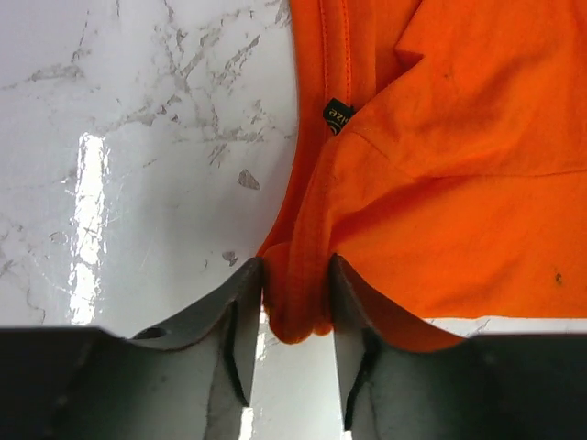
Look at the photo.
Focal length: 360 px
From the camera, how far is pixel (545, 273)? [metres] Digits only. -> 0.223
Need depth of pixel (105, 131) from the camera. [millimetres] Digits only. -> 131
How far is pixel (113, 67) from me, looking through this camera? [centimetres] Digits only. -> 12.8
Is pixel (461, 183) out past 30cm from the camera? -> No
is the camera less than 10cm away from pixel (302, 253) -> No
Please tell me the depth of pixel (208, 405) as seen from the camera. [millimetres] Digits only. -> 63
